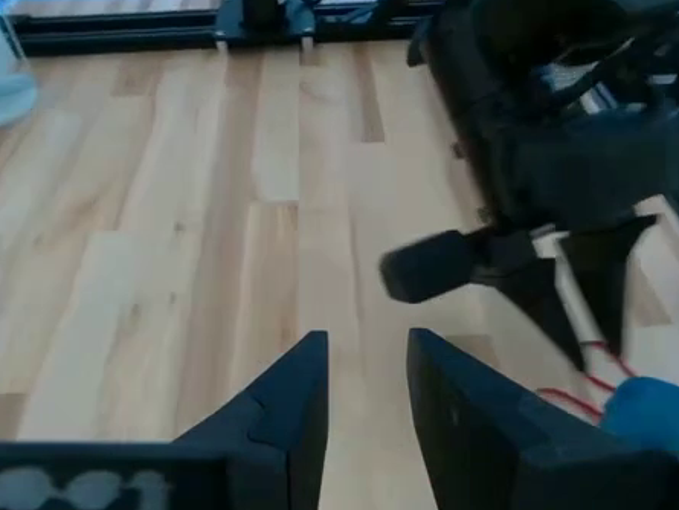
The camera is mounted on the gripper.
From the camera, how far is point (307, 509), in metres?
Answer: 0.074
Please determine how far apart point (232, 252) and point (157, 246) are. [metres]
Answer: 0.064
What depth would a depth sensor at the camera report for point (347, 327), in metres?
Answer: 0.352
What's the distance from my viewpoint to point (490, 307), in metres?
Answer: 0.362
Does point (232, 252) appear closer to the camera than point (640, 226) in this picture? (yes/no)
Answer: No.
